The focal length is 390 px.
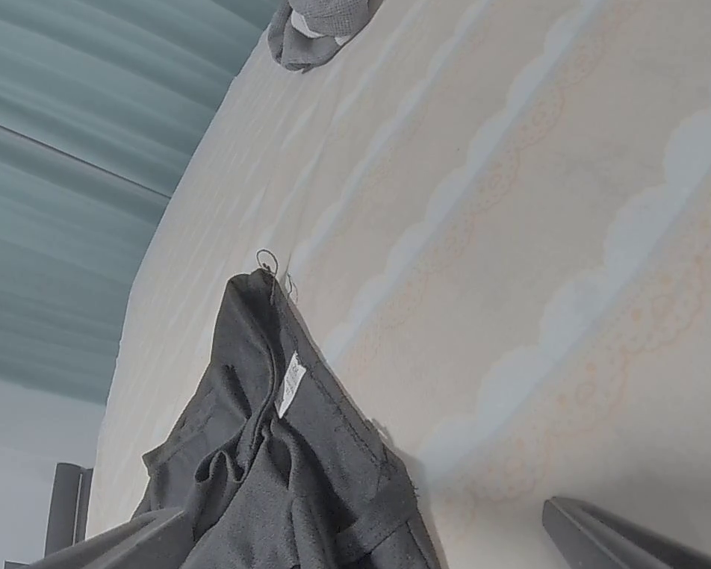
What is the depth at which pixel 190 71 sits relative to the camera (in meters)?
1.318

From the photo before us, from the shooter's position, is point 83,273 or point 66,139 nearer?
point 66,139

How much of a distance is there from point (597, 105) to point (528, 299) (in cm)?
7.0

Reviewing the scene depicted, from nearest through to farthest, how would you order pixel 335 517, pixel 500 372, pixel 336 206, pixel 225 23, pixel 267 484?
pixel 500 372
pixel 335 517
pixel 267 484
pixel 336 206
pixel 225 23

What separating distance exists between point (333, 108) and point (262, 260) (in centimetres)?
13.1

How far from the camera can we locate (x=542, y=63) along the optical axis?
13.5 centimetres

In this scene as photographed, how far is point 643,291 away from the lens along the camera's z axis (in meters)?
0.082

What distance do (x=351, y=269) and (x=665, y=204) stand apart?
5.32 inches

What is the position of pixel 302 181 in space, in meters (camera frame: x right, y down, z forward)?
(-0.039, -0.077, 0.285)

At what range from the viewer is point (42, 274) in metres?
1.616

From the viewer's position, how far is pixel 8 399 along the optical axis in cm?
183.8

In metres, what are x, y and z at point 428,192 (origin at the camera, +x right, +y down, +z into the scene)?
(0.031, -0.040, 0.165)

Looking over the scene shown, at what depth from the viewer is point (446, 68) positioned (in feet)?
0.618

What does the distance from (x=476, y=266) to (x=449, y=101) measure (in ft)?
0.308

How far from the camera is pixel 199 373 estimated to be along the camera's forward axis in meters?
0.325

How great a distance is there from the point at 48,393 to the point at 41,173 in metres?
1.560

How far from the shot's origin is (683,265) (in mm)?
76

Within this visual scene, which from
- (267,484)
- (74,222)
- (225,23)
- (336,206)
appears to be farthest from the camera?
(74,222)

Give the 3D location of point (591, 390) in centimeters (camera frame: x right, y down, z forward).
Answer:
(5.8, 2.5, 8.4)

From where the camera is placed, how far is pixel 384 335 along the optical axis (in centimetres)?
15.4

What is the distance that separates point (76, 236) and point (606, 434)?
2.027 metres

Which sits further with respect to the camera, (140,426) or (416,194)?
(140,426)
